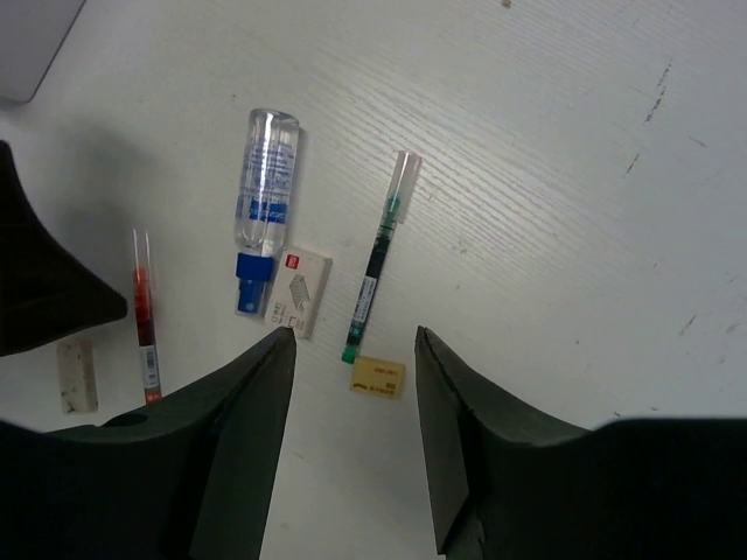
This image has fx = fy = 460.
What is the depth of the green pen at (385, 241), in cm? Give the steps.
Real span ≈ 14.1 cm
Opposite edges: (352, 362), (411, 152)
Span in pixels = √((411 - 352)² + (362 - 152)²) = 218 px
Depth = focal length · real span / span in pixels = 460 · 14.1 / 218 = 29.8 cm
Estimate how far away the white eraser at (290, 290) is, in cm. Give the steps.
Real span ≈ 3.2 cm
Opposite edges: (273, 285), (320, 299)
Span in pixels = √((320 - 273)² + (299 - 285)²) = 49 px
Depth = focal length · real span / span in pixels = 460 · 3.2 / 49 = 30.0 cm
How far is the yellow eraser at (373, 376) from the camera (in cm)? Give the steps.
Real span ≈ 3.2 cm
Opposite edges: (352, 372), (401, 382)
Span in pixels = √((401 - 352)² + (382 - 372)²) = 50 px
Depth = focal length · real span / span in pixels = 460 · 3.2 / 50 = 29.4 cm
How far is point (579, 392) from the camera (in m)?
0.286
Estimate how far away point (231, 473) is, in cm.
8.4
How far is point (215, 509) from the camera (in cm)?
7.6
